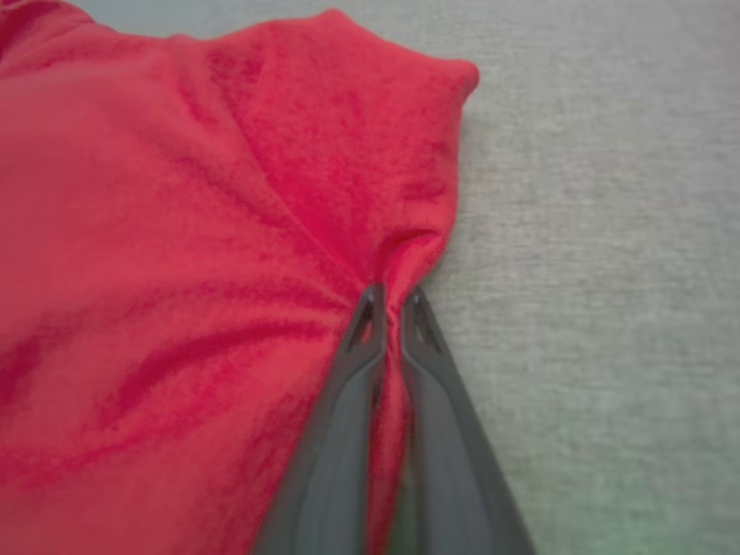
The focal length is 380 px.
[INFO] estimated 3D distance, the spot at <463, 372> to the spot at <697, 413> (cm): 4.9
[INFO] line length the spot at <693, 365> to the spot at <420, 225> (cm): 6.8
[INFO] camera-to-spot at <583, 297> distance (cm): 8.7
